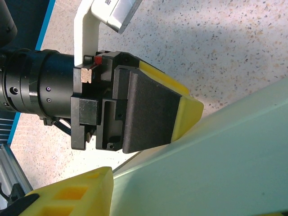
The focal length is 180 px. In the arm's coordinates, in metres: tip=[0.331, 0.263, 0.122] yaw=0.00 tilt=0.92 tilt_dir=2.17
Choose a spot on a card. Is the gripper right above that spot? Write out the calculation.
Card: at (216, 162)
Going straight down, the gripper lands at: (147, 175)
Gap right in the image ≈ 0.039 m
Gap up in the image ≈ 0.007 m
Image right, in the arm's axes = (cos(yaw), sin(yaw)) = (cos(0.00), sin(0.00)) = (1.000, 0.000)
Image up, in the arm's axes = (-sin(yaw), cos(yaw)) = (0.000, 1.000)
Move = gap right × image right + gap up × image up = 0.039 × (1.000, 0.000) + 0.007 × (0.000, 1.000) = (0.039, 0.007) m
Target = tip + move = (0.331, 0.263) + (0.039, 0.007) = (0.370, 0.270) m
Distance to move = √(0.039² + 0.007²) = 0.040 m
Lined up (within 0.02 m)? 0.040 ≥ 0.02, so no
